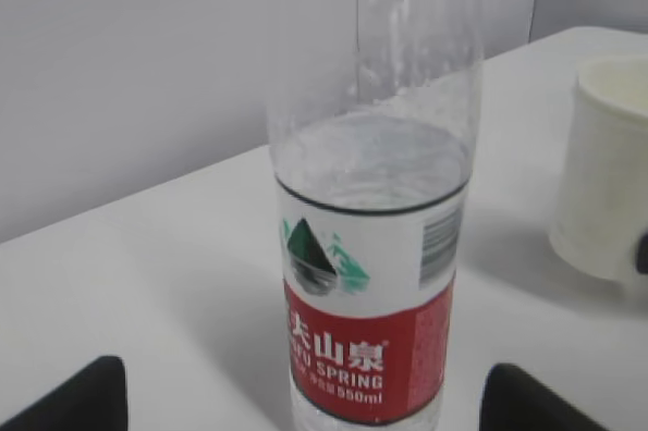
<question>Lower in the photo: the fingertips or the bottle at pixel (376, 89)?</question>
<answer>The fingertips.</answer>
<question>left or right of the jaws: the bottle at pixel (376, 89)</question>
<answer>Right.</answer>
